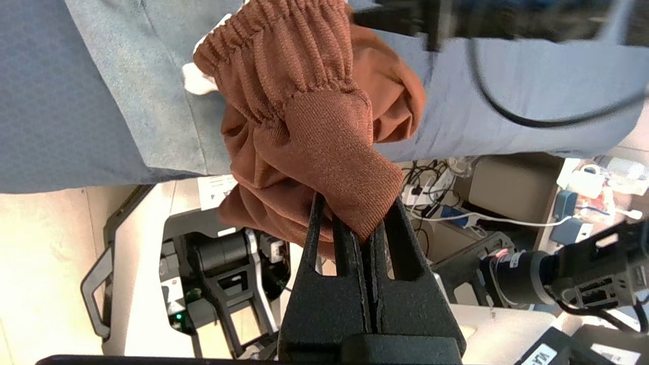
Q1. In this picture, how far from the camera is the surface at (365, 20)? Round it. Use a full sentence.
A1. From the viewpoint of this photo, the surface at (365, 20) is 32 centimetres away.

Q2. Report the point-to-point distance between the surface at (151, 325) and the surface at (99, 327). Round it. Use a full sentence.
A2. The estimated distance from the surface at (99, 327) to the surface at (151, 325) is 9 centimetres.

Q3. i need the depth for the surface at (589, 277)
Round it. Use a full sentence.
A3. From where the picture was taken, the surface at (589, 277) is about 42 centimetres away.

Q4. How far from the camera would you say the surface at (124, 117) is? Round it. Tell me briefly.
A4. The surface at (124, 117) is at a depth of 28 centimetres.

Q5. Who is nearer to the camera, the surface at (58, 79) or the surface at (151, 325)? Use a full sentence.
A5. Checking the surface at (58, 79) against the surface at (151, 325), the one with less depth is the surface at (58, 79).

